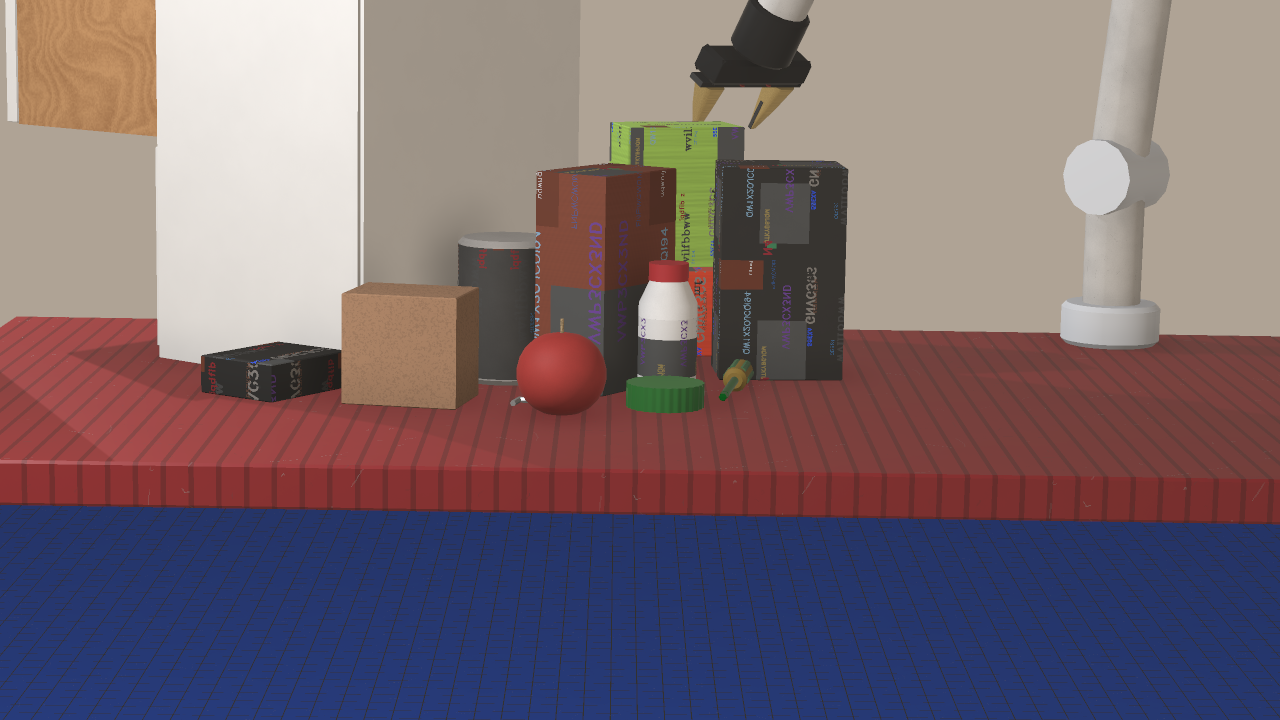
Q1. Checking: how far is the box near [409, 345] from my camera right now?
A1. ~6.6 ft

Q2. So how far away from us is the bottle near [667, 322] in this picture?
A2. ~6.7 ft

Q3. What is the distance between the camera and the point at [524, 291]?
A3. ~6.9 ft

Q4. what is distance of the point at [93, 107] to the camera
A4. ~7.3 ft

